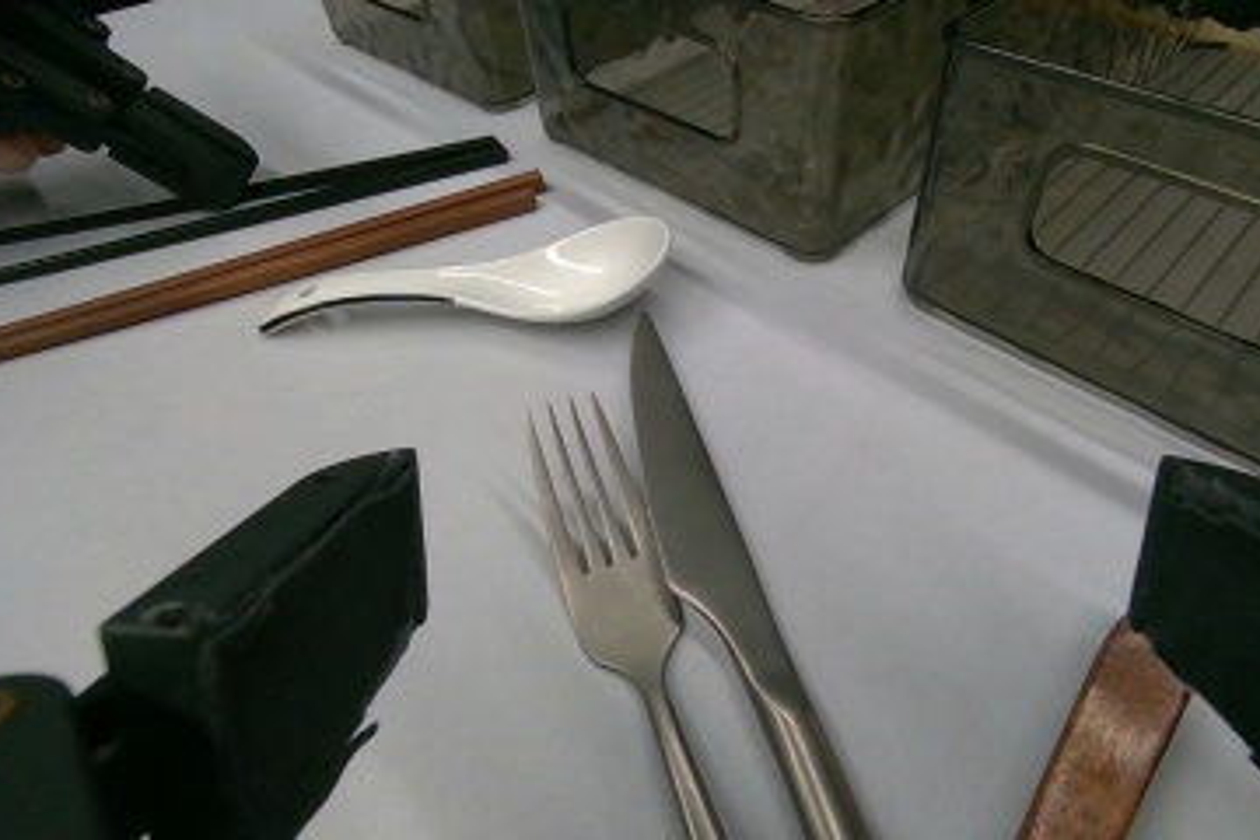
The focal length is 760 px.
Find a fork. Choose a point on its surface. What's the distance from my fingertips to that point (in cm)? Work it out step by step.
Where the fingertips would meet: pixel (759, 465), depth ≈ 11.2 cm
Fork: pixel (621, 600), depth ≈ 16.7 cm
Ahead = object depth − fingertip depth = 16.7 − 11.2 = 5.5 cm
Right of the fingertips ≈ -2.6 cm
Down from the fingertips ≈ 3.3 cm
Total distance = √(ahead² + right² + down²) = √(5.5² + (-2.6)² + 3.3²) = 6.9 cm
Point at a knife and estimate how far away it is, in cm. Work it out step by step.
Position in the image: (701, 547)
Opposite edges: (689, 602), (757, 574)
Apparent span = √((757 − 689)² + (602 − 574)²) = 74 px
Real span ≈ 1.6 cm
Depth = focal length × real span ÷ apparent span = 760 × 1.6 ÷ 74 = 16.4 cm
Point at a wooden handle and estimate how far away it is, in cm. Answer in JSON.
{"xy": [1135, 694], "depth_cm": 13.7}
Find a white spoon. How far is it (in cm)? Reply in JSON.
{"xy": [568, 281], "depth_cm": 23.0}
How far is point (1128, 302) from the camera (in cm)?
18.5
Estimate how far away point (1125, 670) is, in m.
0.141
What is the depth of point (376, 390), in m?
0.220
